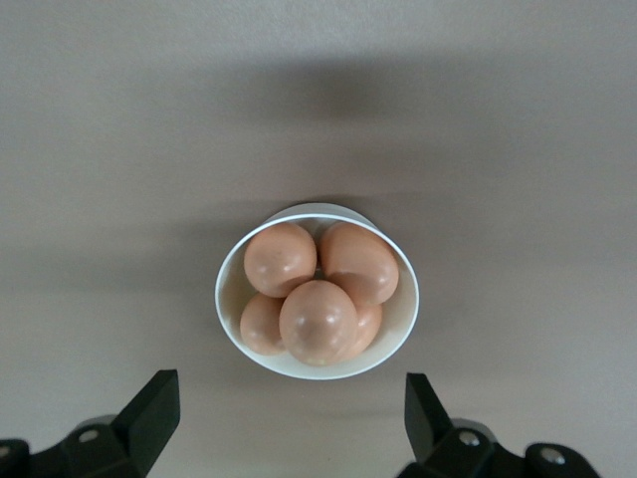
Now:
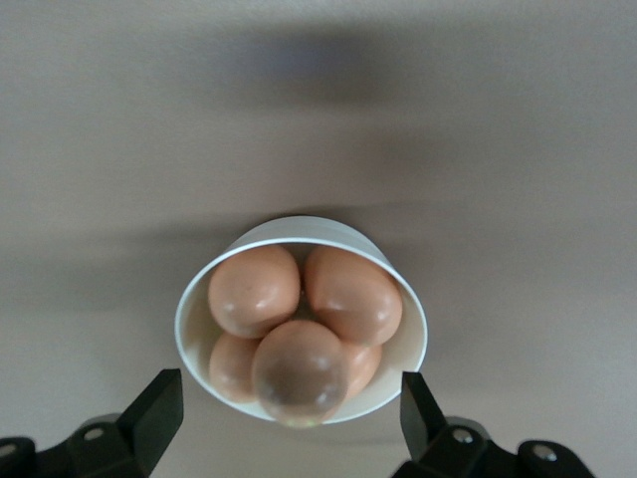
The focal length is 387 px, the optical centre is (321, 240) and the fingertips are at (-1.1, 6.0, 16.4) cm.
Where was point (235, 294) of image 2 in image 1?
[267, 258]
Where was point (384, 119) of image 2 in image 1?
[386, 127]
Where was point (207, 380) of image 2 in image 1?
[238, 339]
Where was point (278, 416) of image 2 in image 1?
[298, 355]
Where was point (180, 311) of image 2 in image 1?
[220, 277]
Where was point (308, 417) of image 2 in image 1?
[322, 357]
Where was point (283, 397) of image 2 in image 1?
[304, 339]
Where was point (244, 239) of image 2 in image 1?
[272, 218]
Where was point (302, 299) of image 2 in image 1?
[317, 268]
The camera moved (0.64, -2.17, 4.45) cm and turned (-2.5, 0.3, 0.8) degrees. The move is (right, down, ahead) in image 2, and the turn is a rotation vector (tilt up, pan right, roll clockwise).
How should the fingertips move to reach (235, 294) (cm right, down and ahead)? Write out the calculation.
In image 1: (267, 258)
Lens distortion: small
Corrected for the turn = (267, 258) rotated by (2.5, -0.3, -0.8) degrees = (265, 242)
Disparity in y = 242 - 294 = -52 px
Pixels from centre = 242 - 240 = 2 px
Depth = (focal length · move down - pixels from centre · move ahead) / disparity = (387 · (-2.17) - 2 · 4.45) / (-52) = (-839.79 - 8.9) / (-52) = -848.69 / (-52) = 16.3 cm
Right of the camera = (x - centre x) · depth / focal length = (235 - 321) · 16.3 / 387 = -3.6 cm
Down from the camera = (y - centre y) · depth / focal length = (294 - 240) · 16.3 / 387 = 2.3 cm
Offset = (right, down, depth) - fingertips = (-3.6, 2.3, 16.3) - (-1.1, 6.0, 16.4) = (-2.5, -3.7, -0.1) cm
Between the fingers? no
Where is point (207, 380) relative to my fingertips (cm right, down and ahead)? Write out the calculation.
In image 1: (238, 339)
Lens distortion: small
Corrected for the turn = (238, 339) rotated by (2.5, -0.3, -0.8) degrees = (238, 322)
Disparity in y = 322 - 380 = -58 px
Pixels from centre = 322 - 240 = 82 px
Depth = (focal length · move down - pixels from centre · move ahead) / disparity = (387 · (-2.17) - 82 · 4.45) / (-58) = (-839.79 - 364.9) / (-58) = -1204.69 / (-58) = 20.8 cm
Right of the camera = (x - centre x) · depth / focal length = (207 - 321) · 20.8 / 387 = -6.1 cm
Down from the camera = (y - centre y) · depth / focal length = (380 - 240) · 20.8 / 387 = 7.5 cm
Offset = (right, down, depth) - fingertips = (-6.1, 7.5, 20.8) - (-1.1, 6.0, 16.4) = (-5.0, 1.5, 4.4) cm
Between the fingers? no
